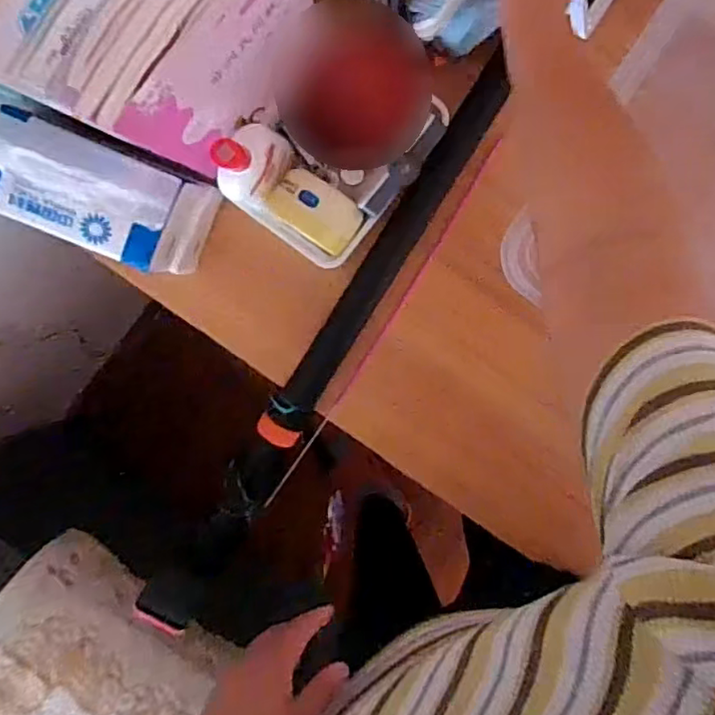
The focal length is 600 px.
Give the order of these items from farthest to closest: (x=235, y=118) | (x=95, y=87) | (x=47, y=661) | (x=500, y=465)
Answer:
(x=47, y=661)
(x=500, y=465)
(x=235, y=118)
(x=95, y=87)

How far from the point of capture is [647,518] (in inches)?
8.62

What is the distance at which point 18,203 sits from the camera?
539 millimetres

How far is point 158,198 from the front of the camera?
0.527 metres

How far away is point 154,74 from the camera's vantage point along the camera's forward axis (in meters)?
0.390

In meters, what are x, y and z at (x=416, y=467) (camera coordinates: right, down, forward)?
(0.067, 0.112, 0.655)

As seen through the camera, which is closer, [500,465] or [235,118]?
[235,118]

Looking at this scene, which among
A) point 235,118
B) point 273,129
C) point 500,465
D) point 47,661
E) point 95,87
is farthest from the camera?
point 47,661

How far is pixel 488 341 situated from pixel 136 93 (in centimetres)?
40.3

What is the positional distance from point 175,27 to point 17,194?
0.235 meters

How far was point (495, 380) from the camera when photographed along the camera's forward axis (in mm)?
641

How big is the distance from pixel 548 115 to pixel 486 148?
3.16 inches

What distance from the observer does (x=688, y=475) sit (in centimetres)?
21.5

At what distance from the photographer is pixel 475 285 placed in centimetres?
63.0

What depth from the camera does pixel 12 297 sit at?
0.846m

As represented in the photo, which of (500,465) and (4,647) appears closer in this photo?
(500,465)

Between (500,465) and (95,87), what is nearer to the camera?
(95,87)

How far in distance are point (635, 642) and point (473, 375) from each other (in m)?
0.454

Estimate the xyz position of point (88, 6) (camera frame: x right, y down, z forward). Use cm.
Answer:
(-16.1, -21.7, 37.4)

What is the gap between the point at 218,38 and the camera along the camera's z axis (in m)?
0.413

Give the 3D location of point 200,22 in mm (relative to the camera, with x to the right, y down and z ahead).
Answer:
(-100, -219, 388)

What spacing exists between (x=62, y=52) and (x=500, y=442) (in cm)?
51.0

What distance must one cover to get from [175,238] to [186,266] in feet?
0.184
